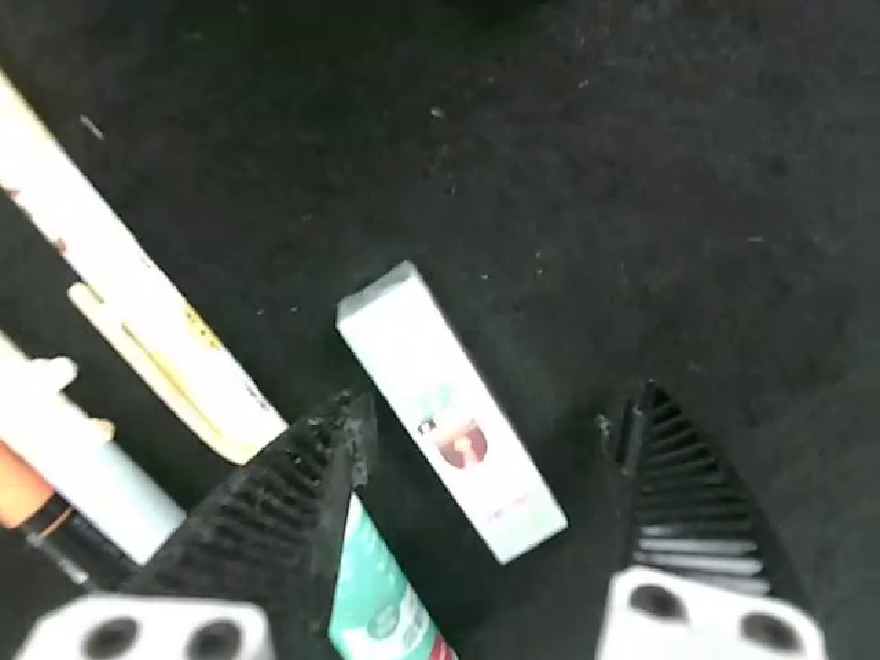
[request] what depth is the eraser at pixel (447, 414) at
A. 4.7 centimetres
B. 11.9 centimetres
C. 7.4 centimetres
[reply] B. 11.9 centimetres
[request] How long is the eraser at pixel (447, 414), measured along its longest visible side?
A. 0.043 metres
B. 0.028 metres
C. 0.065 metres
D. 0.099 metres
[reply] C. 0.065 metres
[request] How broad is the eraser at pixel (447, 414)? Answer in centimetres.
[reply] 1.8 centimetres
